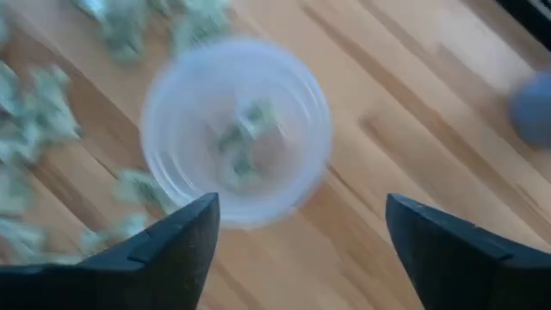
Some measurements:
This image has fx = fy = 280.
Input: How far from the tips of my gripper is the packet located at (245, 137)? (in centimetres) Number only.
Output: 13.9
